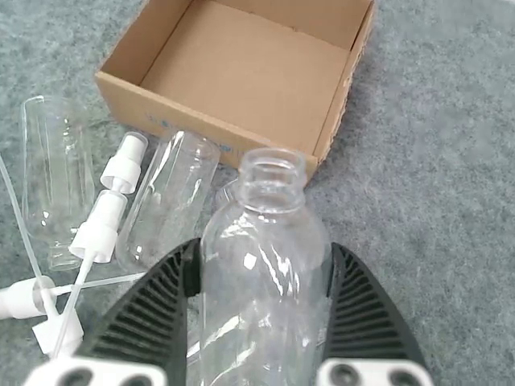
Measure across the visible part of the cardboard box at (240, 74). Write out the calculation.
Actual size ≈ 17.2 cm
Edge pixels: (108, 57), (348, 89)
Apparent size = sqrt((348 - 108)^2 + (89 - 57)^2) = 242 px
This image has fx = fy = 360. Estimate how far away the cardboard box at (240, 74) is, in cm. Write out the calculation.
Distance from the camera = focal length * actual size / apparent size = 360 * 17.2 / 242 = 25.6 cm
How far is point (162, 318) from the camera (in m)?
0.094
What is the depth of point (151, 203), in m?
0.265
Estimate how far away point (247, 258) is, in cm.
13.3
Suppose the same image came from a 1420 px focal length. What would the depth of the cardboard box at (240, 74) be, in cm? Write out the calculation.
Distance from the camera = focal length * actual size / apparent size = 1420 * 17.2 / 242 = 100.9 cm
